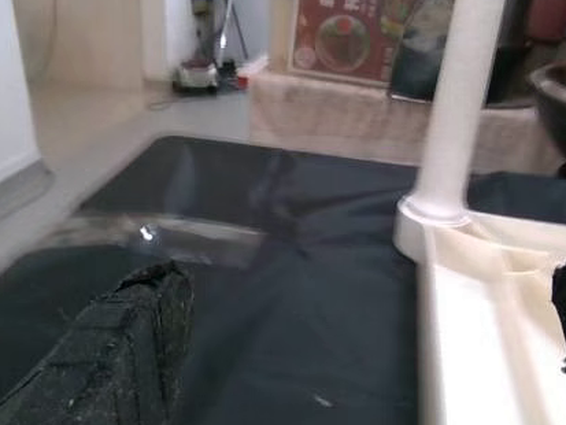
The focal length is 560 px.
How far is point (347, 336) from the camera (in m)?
0.336
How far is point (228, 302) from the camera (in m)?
0.352
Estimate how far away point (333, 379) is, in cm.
30.3
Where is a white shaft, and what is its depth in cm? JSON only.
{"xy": [437, 199], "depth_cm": 41.9}
